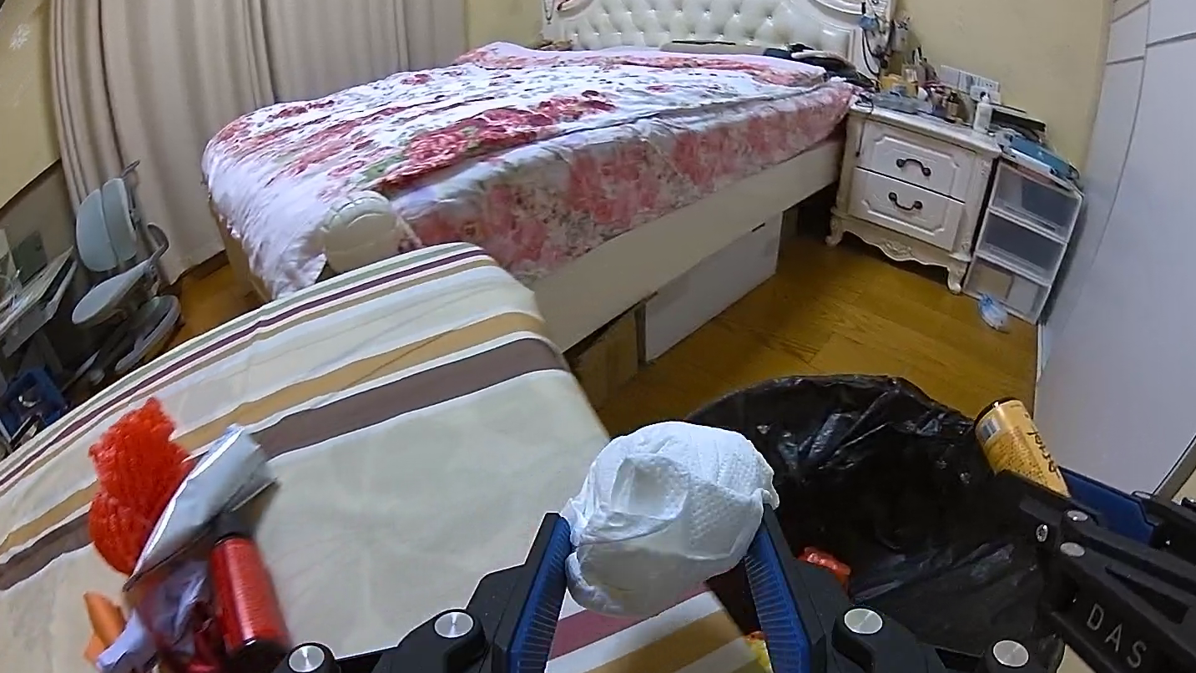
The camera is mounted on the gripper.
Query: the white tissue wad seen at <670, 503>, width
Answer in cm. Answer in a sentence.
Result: Edge to edge, the white tissue wad seen at <670, 503> spans 4.9 cm.
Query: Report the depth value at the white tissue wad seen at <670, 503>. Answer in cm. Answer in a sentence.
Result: The white tissue wad seen at <670, 503> lies at roughly 9.8 cm from the camera.
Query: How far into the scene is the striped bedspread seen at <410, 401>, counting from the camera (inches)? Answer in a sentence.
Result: In this image, the depth of the striped bedspread seen at <410, 401> is roughly 8.9 in.
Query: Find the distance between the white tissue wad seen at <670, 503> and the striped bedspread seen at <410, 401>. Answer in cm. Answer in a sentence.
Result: A string stretched from the white tissue wad seen at <670, 503> to the striped bedspread seen at <410, 401> would measure 17.7 cm.
